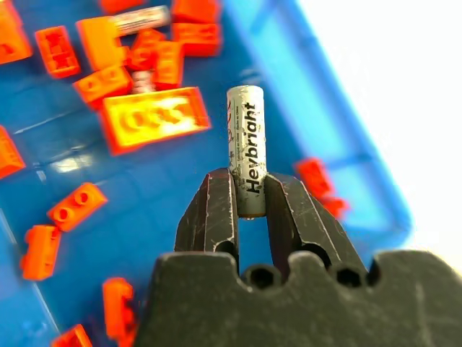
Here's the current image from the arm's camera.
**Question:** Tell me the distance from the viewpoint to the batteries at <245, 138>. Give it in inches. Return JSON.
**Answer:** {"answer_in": 4.2}

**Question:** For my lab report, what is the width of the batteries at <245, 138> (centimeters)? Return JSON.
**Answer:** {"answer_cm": 1.4}

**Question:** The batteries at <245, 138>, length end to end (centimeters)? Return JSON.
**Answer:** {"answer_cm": 5.0}

